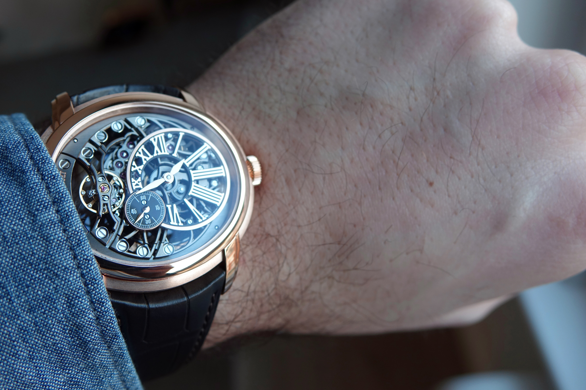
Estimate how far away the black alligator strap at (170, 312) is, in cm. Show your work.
Edge pixels: (110, 85), (181, 367)
Actual span ≈ 7.3 cm
Apparent span = √((181 - 110)² + (367 - 85)²) = 291 px
Focal length ≈ 470 px
Distance from the camera = focal length · actual span / apparent span = 470 · 7.3 / 291 = 11.8 cm
